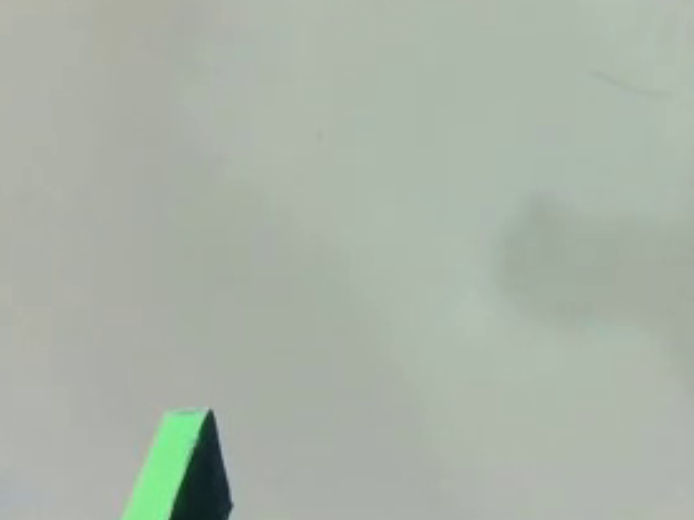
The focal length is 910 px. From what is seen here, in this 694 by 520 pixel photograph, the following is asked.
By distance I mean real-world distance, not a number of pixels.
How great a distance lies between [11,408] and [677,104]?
34.5 centimetres

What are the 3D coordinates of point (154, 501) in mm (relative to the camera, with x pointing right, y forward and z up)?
(-25, 112, -31)

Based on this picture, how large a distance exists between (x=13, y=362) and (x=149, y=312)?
0.09 m

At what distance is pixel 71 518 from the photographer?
43.5cm

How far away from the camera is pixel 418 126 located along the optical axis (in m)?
0.37

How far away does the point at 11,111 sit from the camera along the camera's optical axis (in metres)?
0.43

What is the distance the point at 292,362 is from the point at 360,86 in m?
0.12

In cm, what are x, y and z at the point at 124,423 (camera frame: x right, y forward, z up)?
(-10.5, 42.0, -7.8)

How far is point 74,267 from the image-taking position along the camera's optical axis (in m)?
0.42

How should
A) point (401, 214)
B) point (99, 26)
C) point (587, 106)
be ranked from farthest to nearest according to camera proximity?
point (99, 26)
point (401, 214)
point (587, 106)

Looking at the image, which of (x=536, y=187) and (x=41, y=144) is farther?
(x=41, y=144)

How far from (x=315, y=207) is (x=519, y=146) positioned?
3.50 inches

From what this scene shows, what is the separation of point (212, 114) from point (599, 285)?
180mm

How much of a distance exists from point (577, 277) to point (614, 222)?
0.03 meters

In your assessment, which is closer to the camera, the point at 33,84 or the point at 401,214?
the point at 401,214

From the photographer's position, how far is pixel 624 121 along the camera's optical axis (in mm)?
343

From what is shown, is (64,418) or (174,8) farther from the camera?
(64,418)

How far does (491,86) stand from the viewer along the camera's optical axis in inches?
14.08

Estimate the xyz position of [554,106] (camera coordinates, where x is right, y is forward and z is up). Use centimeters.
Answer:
(8.2, 35.0, 6.0)

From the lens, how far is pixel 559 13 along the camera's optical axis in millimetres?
347

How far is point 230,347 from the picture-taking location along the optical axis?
400mm

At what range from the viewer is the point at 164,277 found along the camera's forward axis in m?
0.41

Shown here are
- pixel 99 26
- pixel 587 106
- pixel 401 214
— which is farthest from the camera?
pixel 99 26
